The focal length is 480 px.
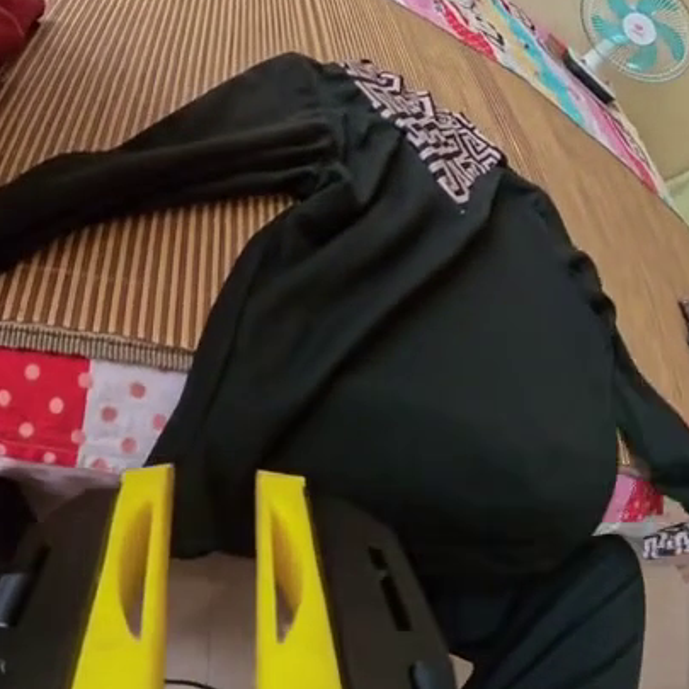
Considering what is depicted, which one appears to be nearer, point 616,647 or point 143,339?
point 143,339

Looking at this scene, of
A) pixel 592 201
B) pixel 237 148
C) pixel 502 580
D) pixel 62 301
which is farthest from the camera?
pixel 592 201

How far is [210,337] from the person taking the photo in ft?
0.896

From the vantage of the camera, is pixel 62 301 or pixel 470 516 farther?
pixel 470 516

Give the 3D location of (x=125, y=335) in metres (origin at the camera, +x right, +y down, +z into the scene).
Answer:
(-0.121, -0.009, 0.252)

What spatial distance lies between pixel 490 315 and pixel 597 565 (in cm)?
32.2

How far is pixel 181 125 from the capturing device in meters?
0.354

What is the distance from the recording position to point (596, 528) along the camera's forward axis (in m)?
0.464

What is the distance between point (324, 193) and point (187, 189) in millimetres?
104

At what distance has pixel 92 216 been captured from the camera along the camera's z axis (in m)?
0.271

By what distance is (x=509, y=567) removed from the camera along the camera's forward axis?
428 millimetres

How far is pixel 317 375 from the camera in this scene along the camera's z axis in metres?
0.293

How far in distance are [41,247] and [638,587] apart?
681 millimetres

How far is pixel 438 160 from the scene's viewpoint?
51.9 centimetres

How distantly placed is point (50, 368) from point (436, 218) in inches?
14.02

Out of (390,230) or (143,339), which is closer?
(143,339)

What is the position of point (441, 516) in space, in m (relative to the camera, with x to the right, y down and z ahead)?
(0.080, 0.129, 0.362)

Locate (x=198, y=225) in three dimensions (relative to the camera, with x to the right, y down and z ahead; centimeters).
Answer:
(-9.5, -8.4, 31.9)

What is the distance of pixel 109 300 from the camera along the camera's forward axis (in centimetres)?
25.8

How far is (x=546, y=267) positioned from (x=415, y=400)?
0.302 m

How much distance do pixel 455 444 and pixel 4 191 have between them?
34.1cm

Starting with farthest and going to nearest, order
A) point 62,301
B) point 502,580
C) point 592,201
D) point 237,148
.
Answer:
1. point 592,201
2. point 502,580
3. point 237,148
4. point 62,301

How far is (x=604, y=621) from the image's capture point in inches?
17.23
